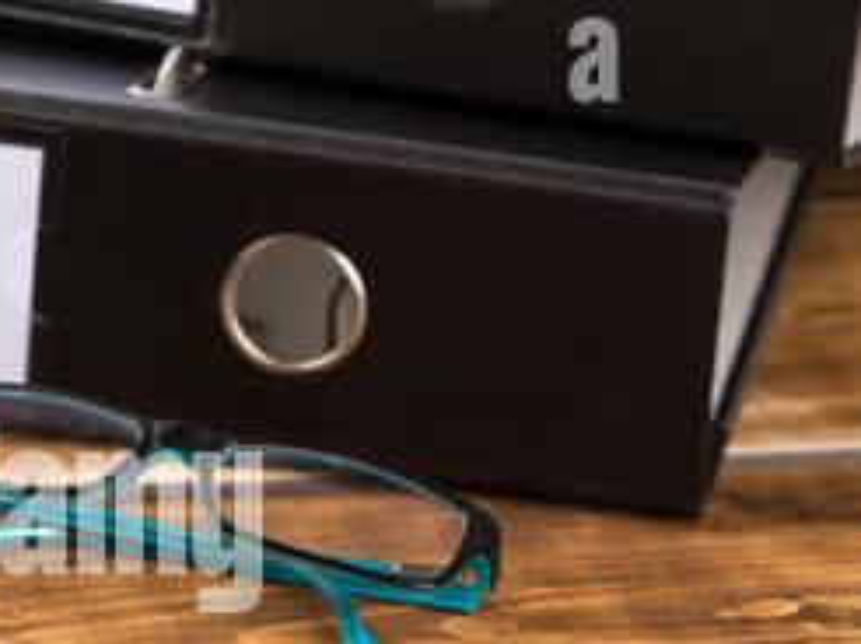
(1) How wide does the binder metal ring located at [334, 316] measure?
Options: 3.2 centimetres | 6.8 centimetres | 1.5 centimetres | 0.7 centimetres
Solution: 3.2 centimetres
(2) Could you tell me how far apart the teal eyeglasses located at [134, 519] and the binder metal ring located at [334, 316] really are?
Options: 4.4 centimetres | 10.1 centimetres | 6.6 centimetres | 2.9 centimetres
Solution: 6.6 centimetres
